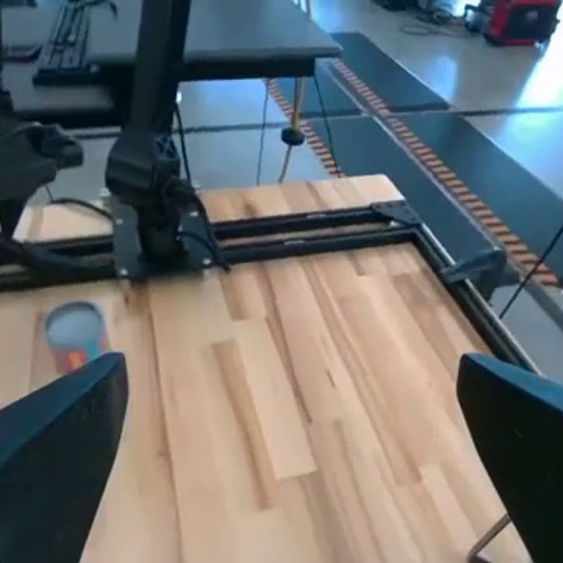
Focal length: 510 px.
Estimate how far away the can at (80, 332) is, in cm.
50.1
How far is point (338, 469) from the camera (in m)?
0.490
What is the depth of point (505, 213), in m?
2.307
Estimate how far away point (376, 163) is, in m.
2.566
